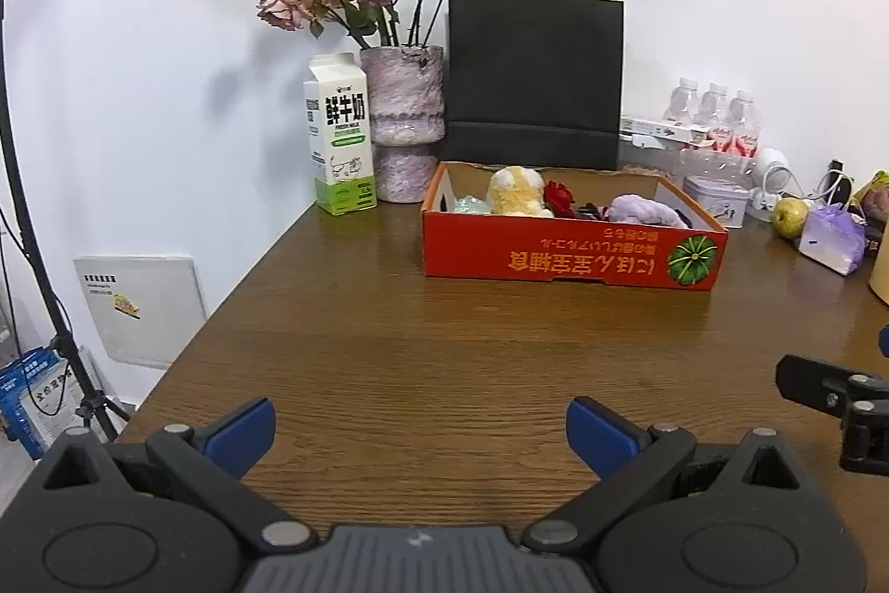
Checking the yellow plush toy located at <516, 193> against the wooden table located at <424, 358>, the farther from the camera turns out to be the yellow plush toy.
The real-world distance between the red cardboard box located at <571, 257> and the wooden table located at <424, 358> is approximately 0.19 metres.
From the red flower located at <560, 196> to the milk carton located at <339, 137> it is 0.31 metres.
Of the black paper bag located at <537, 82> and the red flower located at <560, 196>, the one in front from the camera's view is the red flower.
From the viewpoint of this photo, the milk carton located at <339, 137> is 0.60 metres away.
